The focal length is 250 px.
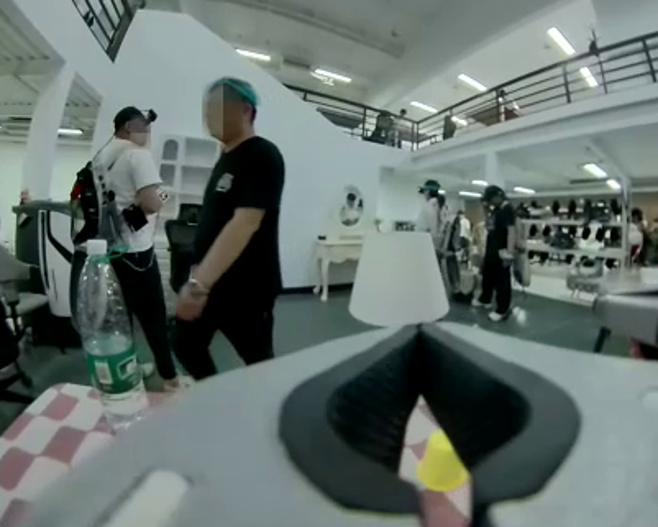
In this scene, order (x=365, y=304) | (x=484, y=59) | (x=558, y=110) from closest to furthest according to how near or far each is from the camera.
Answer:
1. (x=365, y=304)
2. (x=558, y=110)
3. (x=484, y=59)

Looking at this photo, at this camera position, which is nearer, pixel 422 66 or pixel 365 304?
pixel 365 304

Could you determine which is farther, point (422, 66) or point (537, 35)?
point (422, 66)

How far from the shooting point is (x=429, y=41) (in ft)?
12.084

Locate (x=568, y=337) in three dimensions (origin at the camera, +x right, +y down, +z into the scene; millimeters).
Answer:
(2030, 818, 1568)

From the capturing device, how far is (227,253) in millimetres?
811

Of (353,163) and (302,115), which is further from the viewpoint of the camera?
(353,163)

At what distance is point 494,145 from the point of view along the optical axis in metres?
2.869

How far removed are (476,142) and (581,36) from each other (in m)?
3.557

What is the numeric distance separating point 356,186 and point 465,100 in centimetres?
273.9

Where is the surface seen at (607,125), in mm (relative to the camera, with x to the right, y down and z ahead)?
(3014, -1411, 1289)

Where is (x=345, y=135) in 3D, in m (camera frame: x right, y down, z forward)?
(0.152, -1.738, 3.129)

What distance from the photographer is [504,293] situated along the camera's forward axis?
2.076m

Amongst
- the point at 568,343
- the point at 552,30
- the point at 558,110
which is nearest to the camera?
the point at 568,343

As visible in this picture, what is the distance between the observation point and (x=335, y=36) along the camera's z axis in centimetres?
444.4

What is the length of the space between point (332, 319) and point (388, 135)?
417.0cm

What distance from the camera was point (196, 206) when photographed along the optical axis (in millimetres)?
1921

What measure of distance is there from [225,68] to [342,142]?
1743mm

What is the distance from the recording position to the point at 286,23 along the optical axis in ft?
13.782

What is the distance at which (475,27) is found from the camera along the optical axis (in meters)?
2.600

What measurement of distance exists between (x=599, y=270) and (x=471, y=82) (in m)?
5.594

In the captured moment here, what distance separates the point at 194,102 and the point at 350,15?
4.219 meters

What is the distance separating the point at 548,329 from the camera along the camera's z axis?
1.800 meters
